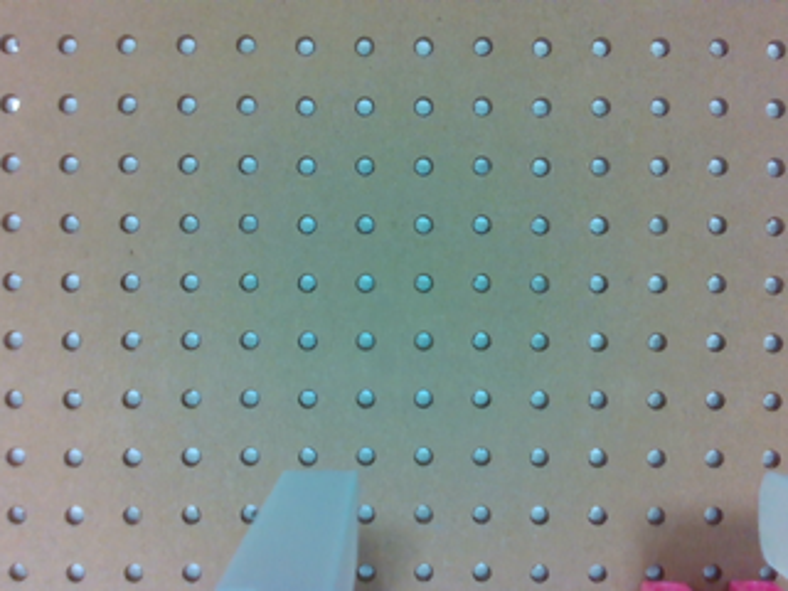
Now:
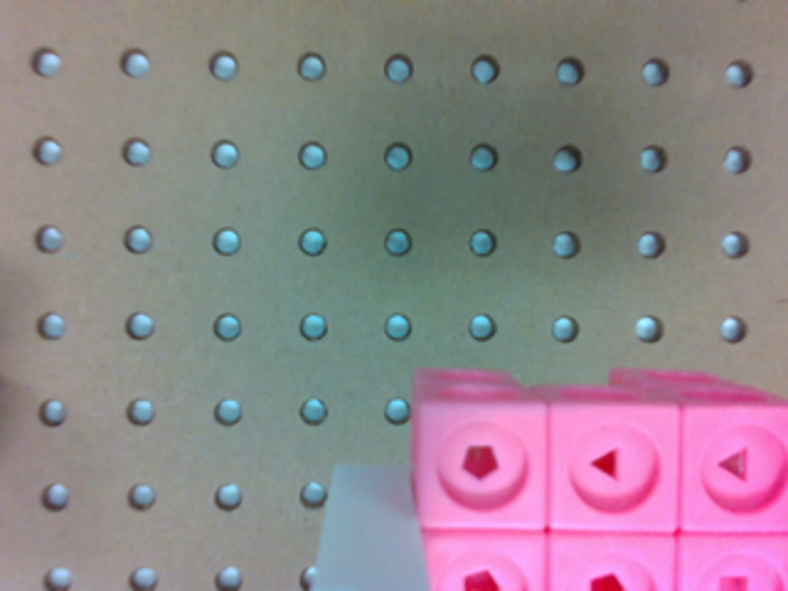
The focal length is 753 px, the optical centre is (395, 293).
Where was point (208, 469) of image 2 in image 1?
out of view
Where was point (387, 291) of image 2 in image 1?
[649, 550]
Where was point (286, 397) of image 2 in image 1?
out of view
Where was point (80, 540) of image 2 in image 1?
out of view
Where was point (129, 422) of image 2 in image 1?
out of view
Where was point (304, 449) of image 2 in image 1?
out of view
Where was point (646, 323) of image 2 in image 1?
out of view
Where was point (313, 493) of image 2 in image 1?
out of view
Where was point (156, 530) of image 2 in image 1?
out of view
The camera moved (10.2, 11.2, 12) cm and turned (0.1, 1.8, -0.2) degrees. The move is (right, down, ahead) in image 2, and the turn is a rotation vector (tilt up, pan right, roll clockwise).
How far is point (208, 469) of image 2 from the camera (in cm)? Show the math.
Match in image 1: out of view, so can't triangulate
Estimated depth ≈ 21.3 cm
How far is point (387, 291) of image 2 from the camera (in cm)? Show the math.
Match in image 1: (649, 550)
Lens distortion: small
With the camera's turn undone = (649, 550) rotated by (-0.1, -1.8, 0.2) degrees = (622, 550)
Shift in y = 550 - 291 = 259 px
Pixels from centre = 550 - 293 = 257 px
Depth = (focal length * move down - pixels from centre * move ahead) / shift = (753 * 11.2 - 257 * 12) / 259 = (8433.6 - 3084) / 259 = 5349.6 / 259 = 20.7 cm
